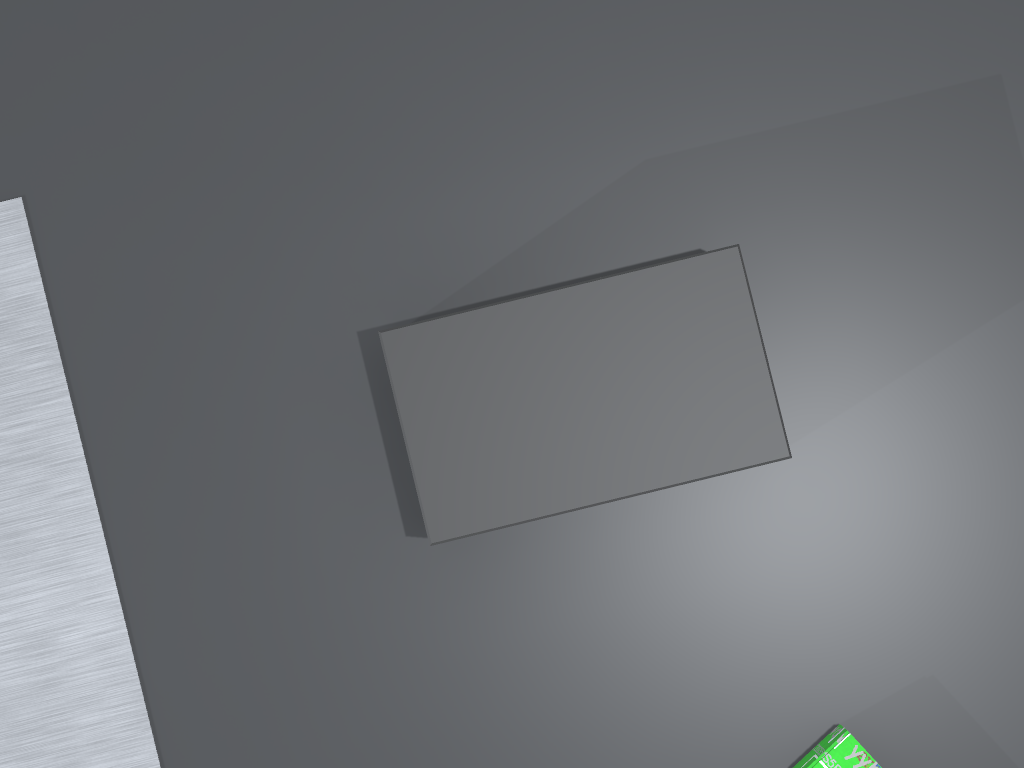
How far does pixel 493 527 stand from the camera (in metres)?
0.558

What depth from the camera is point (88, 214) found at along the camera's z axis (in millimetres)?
606

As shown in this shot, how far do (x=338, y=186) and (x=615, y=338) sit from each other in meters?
0.117

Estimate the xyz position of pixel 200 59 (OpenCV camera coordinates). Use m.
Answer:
(-0.108, -0.112, 0.608)

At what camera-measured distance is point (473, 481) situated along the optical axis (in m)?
0.559

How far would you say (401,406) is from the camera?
1.835ft

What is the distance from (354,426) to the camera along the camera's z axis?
23.77 inches

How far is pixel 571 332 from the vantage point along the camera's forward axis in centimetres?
56.0

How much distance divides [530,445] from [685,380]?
2.11 inches

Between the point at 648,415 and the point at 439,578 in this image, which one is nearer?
the point at 648,415

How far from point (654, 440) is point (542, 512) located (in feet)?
0.139

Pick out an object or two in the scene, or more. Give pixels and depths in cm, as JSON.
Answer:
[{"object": "box", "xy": [584, 394], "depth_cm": 56.0}]

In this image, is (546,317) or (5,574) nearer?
(546,317)

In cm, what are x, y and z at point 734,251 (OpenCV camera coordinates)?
(7.1, -4.2, 56.1)

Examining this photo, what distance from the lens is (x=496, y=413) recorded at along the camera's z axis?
55.9 centimetres

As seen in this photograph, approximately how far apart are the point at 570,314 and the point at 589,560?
0.093m

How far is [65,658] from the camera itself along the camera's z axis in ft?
1.970
